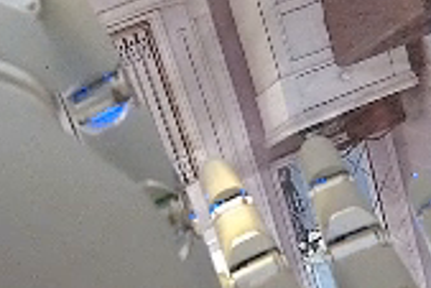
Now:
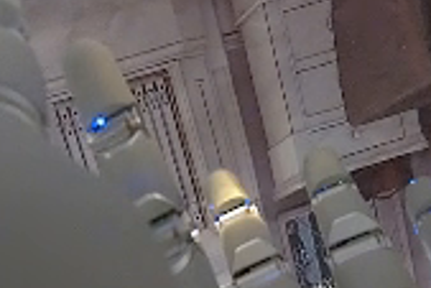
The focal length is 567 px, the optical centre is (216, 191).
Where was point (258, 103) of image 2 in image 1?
[243, 49]
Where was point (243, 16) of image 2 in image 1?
out of view
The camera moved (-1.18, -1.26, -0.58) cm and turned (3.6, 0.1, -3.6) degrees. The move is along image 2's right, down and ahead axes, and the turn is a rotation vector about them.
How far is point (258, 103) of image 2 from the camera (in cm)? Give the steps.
Match in image 1: (243, 49)
Lens distortion: small, but non-square pixels can throw off triangulation
Depth ≈ 70.1 cm
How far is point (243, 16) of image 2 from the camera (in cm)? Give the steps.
Match in image 1: out of view, so can't triangulate
Depth ≈ 67.4 cm
